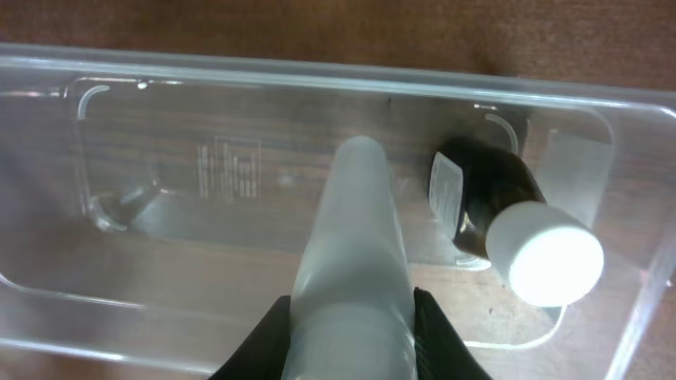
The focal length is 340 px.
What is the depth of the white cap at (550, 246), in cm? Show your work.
True span ≈ 2.9 cm
Edge pixels: (510, 286), (576, 221)
Span in pixels = √((576 − 510)² + (286 − 221)²) = 93 px
Depth = focal length × true span ÷ span in pixels = 340 × 2.9 ÷ 93 = 10.6 cm
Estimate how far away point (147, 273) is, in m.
0.262
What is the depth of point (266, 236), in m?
0.243
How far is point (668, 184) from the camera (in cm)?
20.9
